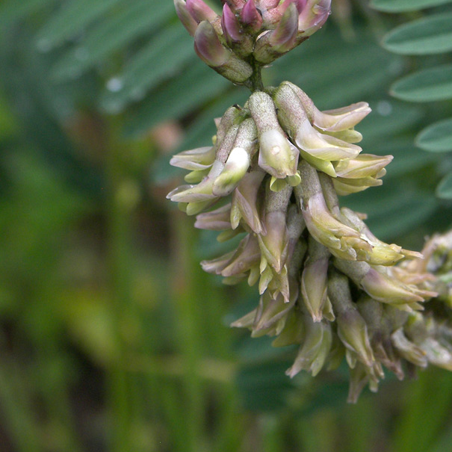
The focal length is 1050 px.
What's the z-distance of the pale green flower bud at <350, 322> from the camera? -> 13.3 cm
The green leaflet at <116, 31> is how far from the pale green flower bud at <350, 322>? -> 9.5 cm
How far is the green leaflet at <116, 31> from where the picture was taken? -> 20.5 cm
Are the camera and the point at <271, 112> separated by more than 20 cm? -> no
